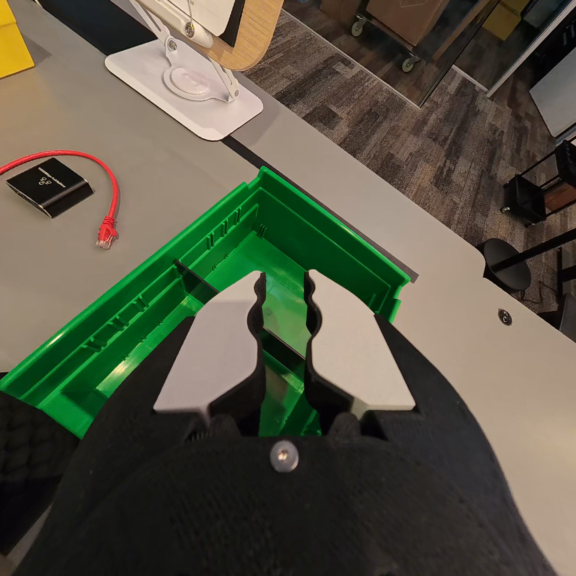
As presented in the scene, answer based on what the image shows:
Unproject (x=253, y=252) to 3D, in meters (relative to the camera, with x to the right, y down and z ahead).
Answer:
(-0.049, -0.051, 0.343)

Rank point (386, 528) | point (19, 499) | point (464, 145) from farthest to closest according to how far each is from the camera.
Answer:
point (464, 145) > point (19, 499) > point (386, 528)

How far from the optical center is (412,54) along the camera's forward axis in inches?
86.80

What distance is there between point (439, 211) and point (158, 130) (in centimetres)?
182.8

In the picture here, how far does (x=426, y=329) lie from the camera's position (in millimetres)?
383

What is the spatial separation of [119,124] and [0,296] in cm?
28.1

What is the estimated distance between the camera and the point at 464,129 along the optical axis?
2.23 m

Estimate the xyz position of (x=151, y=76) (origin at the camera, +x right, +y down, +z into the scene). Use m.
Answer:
(-0.229, -0.355, 0.406)

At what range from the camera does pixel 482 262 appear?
481 mm

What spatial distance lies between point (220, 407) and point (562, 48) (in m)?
5.52

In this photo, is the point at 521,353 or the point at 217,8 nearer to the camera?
the point at 217,8

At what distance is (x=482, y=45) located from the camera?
3265mm

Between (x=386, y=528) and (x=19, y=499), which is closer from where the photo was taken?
(x=386, y=528)

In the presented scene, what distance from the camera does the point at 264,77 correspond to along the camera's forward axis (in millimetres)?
1695

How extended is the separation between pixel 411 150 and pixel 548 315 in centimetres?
161.4

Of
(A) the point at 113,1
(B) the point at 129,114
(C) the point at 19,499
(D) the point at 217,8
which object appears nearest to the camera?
(C) the point at 19,499

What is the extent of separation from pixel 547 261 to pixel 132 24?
2.62 metres

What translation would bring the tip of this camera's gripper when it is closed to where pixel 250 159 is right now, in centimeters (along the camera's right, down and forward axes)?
(-6.2, -21.0, 26.3)

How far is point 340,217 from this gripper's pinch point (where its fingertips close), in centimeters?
31.1

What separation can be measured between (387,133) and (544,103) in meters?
2.74

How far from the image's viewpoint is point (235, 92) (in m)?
0.43

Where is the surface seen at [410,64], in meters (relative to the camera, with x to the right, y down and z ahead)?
(1.148, -2.092, 2.257)

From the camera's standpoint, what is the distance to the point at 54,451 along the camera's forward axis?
20.3 centimetres

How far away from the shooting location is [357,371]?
2.86 inches

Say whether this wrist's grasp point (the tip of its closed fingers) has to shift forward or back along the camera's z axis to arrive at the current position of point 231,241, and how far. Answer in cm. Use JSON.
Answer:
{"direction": "forward", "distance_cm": 16.6}

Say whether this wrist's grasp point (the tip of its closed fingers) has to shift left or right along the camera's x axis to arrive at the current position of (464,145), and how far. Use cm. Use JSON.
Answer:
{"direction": "right", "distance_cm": 155.1}
